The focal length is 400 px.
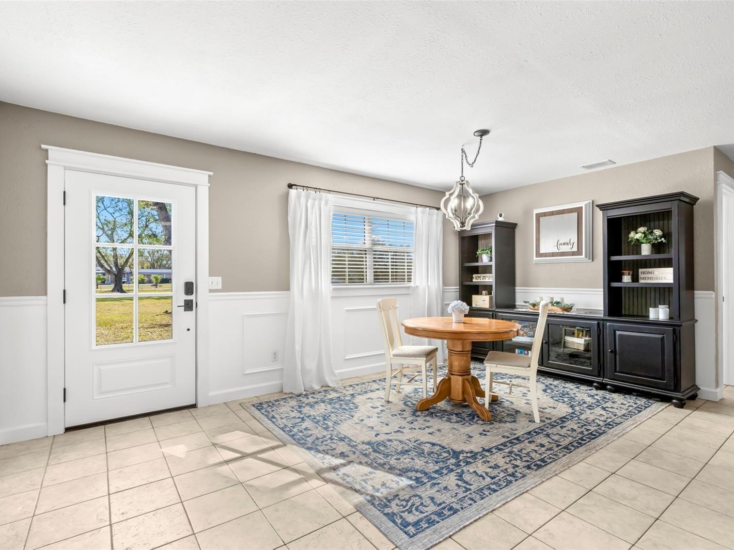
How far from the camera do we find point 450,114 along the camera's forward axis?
313 centimetres

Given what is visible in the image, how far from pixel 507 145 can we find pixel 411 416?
2690 millimetres

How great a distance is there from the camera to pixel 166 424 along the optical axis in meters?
3.29

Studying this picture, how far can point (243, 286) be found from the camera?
3.99 m

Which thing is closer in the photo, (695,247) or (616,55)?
(616,55)

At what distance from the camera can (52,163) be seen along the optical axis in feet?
10.1

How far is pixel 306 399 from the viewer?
3.90 metres

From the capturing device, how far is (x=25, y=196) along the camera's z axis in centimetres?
300

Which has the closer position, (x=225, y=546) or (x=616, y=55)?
(x=225, y=546)

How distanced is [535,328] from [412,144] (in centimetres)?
263

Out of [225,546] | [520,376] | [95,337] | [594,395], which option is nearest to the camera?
[225,546]

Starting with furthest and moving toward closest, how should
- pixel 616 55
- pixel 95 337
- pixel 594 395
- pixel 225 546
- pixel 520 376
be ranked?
pixel 520 376, pixel 594 395, pixel 95 337, pixel 616 55, pixel 225 546

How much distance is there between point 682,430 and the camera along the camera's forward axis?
3074 mm

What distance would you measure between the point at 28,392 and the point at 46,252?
1.06 metres

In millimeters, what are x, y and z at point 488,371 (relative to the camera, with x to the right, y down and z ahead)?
(1035, 820, 3366)

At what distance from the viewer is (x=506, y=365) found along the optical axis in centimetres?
332

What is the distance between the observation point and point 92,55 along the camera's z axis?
2.33 m

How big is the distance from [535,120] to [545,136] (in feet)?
1.39

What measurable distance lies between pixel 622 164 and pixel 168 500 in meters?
5.20

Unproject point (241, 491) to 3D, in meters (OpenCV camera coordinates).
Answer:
(-0.71, 1.22, 2.24)

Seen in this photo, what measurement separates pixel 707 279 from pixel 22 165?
238 inches

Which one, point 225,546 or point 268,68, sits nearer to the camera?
point 225,546

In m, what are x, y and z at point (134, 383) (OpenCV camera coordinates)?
(-1.99, 0.93, 3.43)
